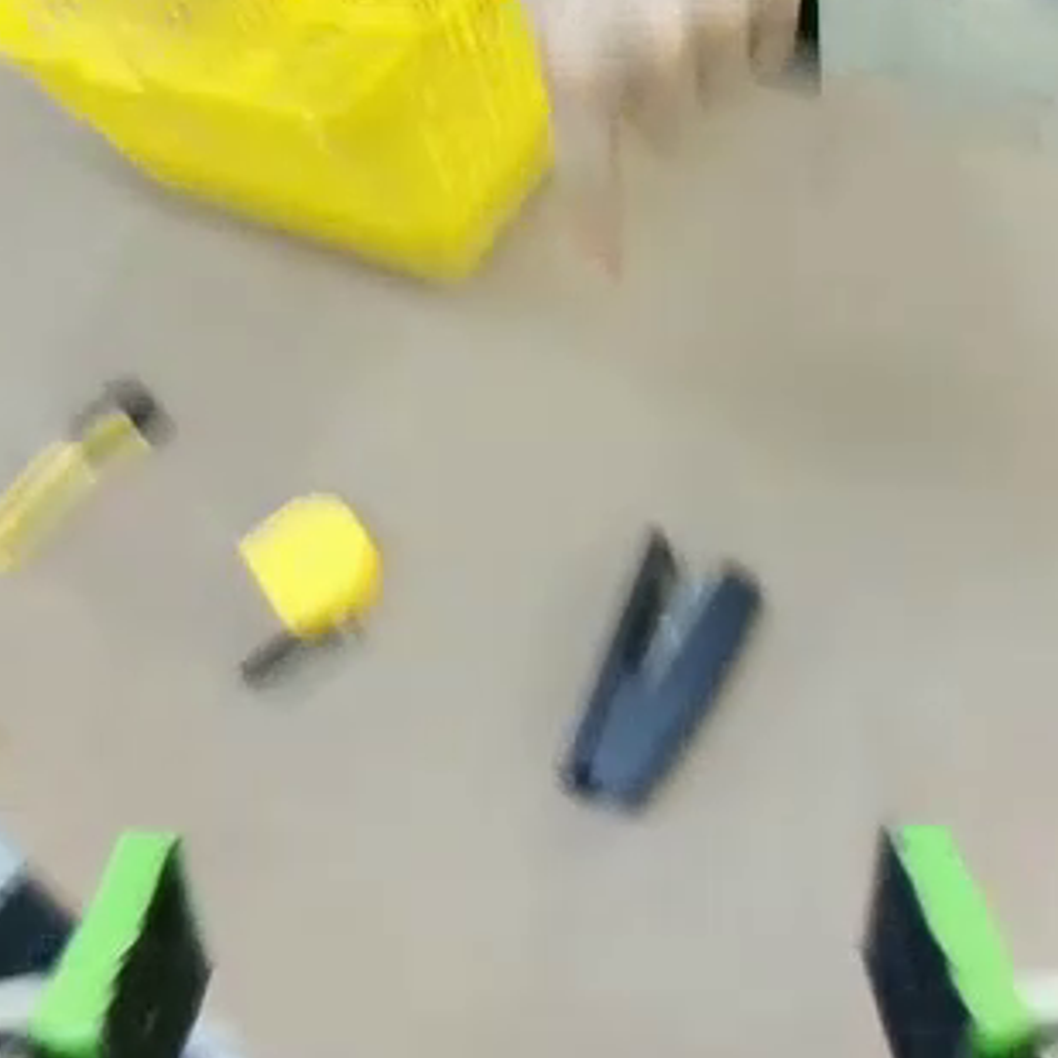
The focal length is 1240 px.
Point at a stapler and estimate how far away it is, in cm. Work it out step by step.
Position in the image: (659, 665)
Opposite edges: (603, 660), (712, 702)
Apparent size = sqrt((712 - 603)^2 + (702 - 660)^2) = 117 px
True size ≈ 4.9 cm
Distance from the camera = focal length * true size / apparent size = 1240 * 4.9 / 117 = 51.9 cm
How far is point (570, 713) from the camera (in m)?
0.543
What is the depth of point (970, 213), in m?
0.600
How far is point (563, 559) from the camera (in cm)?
57.9
